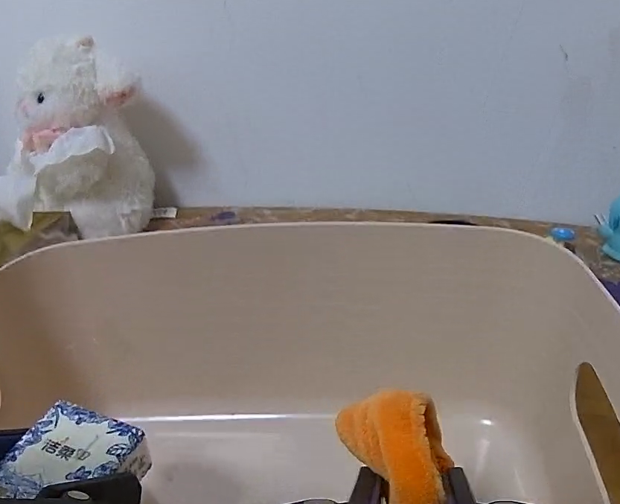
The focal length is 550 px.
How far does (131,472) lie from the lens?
0.185 m

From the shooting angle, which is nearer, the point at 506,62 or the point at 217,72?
the point at 506,62

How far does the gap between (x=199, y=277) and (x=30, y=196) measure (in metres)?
0.268

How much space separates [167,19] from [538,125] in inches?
15.37

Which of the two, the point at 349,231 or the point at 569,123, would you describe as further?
the point at 569,123

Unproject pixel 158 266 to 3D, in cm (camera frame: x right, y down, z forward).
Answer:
(-7.8, 0.6, 28.1)

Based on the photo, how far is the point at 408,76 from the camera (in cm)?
51.3

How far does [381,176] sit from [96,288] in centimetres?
34.9

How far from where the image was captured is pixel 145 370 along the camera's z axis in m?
0.307

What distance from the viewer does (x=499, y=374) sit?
0.894ft

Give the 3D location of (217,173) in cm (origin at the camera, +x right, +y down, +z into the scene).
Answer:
(-10.3, -8.8, 60.6)

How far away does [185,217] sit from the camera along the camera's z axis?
1.981 ft

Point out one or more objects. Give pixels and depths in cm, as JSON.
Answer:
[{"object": "beige plastic basin", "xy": [298, 254], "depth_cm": 27.2}]

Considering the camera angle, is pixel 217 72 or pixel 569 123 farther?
pixel 217 72

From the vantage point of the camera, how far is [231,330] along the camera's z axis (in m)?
0.291

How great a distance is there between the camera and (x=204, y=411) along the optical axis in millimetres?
313

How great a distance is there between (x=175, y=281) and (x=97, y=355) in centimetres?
7.3

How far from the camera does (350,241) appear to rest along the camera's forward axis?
26.6 cm
